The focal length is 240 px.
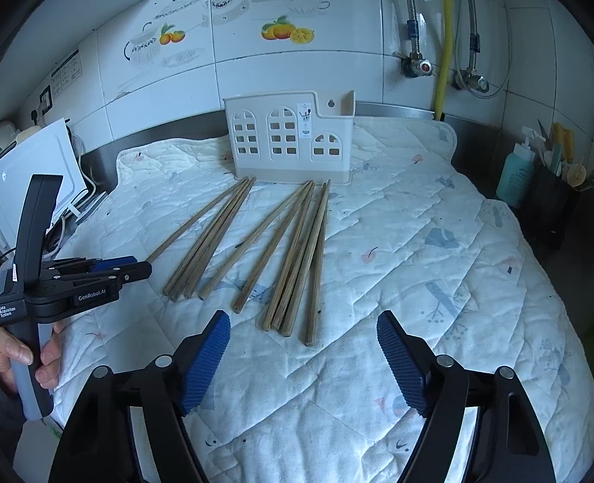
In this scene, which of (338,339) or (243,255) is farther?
(243,255)

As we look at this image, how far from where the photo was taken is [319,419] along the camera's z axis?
117 mm

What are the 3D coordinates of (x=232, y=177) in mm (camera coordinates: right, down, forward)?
(-113, -113, 398)

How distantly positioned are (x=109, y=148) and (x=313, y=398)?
0.695 meters

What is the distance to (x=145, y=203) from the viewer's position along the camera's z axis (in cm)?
36.1

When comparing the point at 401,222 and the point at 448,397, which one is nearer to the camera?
the point at 448,397

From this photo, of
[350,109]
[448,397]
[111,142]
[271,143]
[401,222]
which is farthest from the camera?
[111,142]

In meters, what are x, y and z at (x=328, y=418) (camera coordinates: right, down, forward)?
(0.019, 0.109, 0.116)

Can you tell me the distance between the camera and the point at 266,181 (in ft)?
1.226

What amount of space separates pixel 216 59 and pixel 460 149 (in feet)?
1.791

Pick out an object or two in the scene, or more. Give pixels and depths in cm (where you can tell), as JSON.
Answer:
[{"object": "teal bottle", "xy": [515, 178]}, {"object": "beige utensil holder", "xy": [290, 139], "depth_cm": 32.1}, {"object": "white quilted mat", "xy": [418, 260], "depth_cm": 21.5}, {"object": "tiled wall", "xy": [302, 65], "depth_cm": 36.7}]

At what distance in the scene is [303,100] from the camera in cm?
27.8

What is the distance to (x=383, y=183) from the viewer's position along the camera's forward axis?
34.8 centimetres

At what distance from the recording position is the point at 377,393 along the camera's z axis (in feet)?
0.411

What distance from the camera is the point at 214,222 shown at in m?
0.288

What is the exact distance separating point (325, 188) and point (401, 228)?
12.2 centimetres

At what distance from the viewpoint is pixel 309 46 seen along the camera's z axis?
340mm

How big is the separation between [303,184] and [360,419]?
31.0 centimetres
